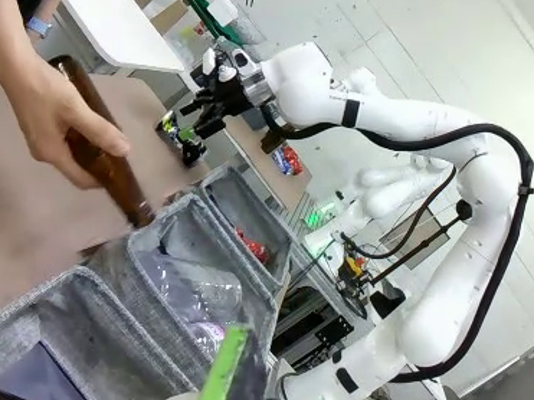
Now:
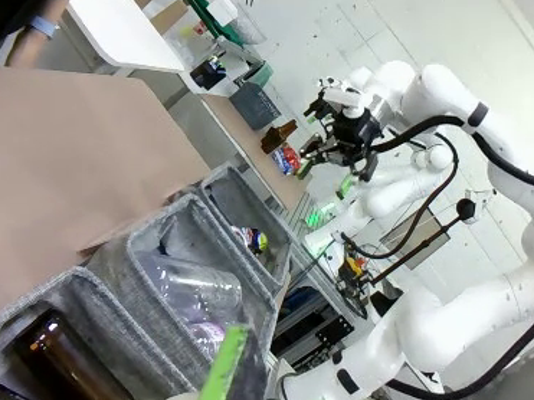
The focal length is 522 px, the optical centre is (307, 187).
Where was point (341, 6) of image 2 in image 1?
[341, 6]
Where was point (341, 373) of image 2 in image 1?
[341, 372]
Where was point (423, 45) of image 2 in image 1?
[423, 45]
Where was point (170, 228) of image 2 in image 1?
[170, 227]
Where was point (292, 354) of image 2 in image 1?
[292, 354]
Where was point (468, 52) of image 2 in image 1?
[468, 52]
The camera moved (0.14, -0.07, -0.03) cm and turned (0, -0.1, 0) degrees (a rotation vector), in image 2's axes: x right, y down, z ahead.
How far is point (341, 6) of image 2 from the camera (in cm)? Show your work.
Same point in image 1: (341, 6)
Lens distortion: too large to triangulate
Depth: about 321.5 cm
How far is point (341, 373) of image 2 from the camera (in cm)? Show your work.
Same point in image 1: (341, 372)
Lens distortion: too large to triangulate
Depth: about 103.0 cm
